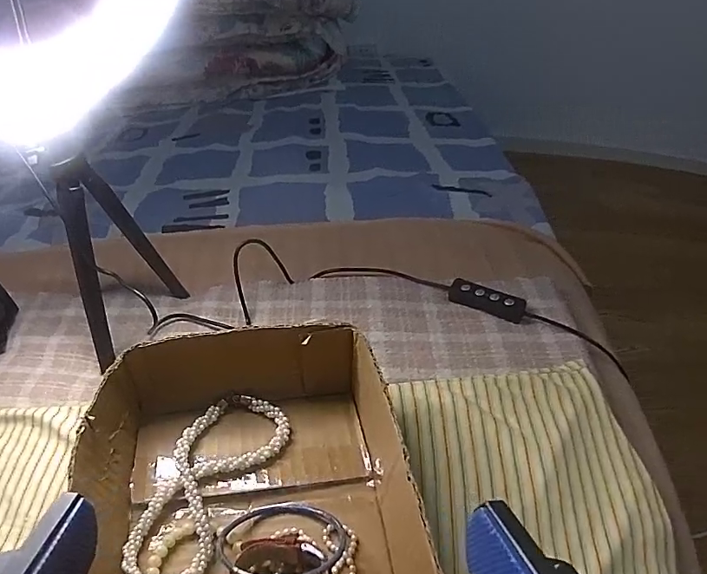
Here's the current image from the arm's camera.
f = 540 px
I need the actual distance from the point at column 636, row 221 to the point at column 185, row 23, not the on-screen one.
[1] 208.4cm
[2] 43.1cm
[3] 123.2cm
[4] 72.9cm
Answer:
3
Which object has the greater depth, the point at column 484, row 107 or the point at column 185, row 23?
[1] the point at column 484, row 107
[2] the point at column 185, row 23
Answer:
1
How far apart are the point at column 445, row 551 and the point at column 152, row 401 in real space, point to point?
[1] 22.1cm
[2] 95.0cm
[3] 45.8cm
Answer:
1
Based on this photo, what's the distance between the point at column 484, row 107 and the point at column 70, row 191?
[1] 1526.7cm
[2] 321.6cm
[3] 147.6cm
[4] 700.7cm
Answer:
3
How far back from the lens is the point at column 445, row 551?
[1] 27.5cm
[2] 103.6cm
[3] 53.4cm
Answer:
1
